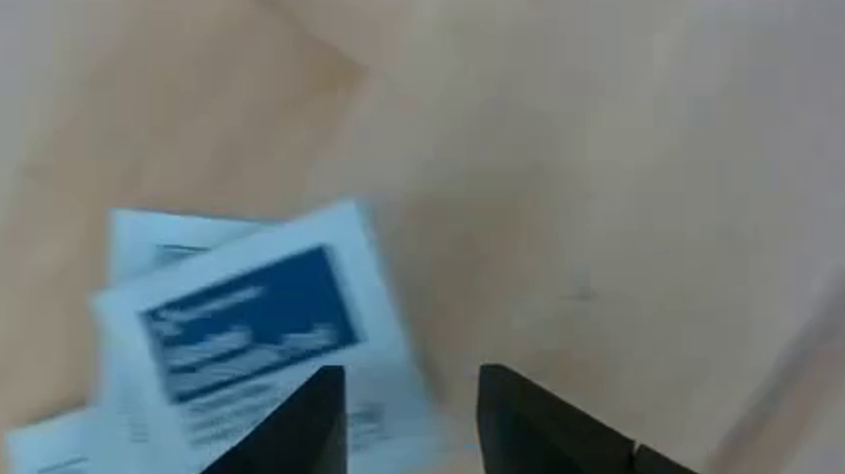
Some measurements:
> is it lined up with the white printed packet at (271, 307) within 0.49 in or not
no
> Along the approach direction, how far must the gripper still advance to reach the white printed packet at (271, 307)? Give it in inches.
0.5 in
